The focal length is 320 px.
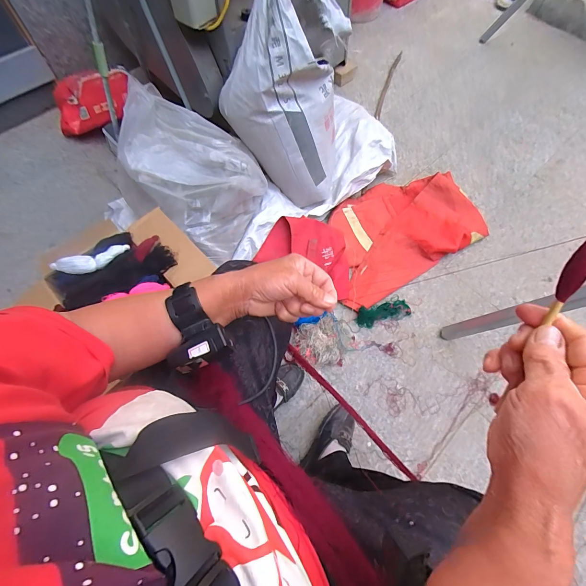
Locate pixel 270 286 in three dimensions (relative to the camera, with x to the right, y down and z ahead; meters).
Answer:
(-0.025, -0.007, 0.350)

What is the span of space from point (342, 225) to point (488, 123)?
0.927 m

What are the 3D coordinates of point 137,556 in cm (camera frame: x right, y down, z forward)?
(-9.0, 15.1, 18.2)

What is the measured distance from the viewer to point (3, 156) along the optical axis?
1102 millimetres

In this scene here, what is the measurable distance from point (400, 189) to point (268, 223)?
513 mm

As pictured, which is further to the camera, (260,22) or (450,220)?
(450,220)

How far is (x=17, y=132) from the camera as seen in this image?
1.117 metres

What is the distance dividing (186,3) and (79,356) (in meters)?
0.845

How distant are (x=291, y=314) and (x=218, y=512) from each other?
0.209 m

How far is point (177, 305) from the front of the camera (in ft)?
1.139

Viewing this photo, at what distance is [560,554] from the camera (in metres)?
0.175

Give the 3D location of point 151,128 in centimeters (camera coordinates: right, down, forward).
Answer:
(-37.7, -43.7, 84.2)

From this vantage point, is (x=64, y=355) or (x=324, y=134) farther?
(x=324, y=134)

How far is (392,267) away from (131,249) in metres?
0.739

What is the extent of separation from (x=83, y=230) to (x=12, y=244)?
227mm

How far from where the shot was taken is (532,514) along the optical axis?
18.4cm

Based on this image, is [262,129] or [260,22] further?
[262,129]

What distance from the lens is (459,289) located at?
100.5cm

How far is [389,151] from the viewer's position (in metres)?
1.091

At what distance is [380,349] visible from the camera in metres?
0.903

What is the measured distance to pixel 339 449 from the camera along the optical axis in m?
0.715

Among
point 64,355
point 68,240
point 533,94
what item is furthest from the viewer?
point 533,94

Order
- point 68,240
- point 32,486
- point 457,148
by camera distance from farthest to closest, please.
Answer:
point 457,148 → point 68,240 → point 32,486
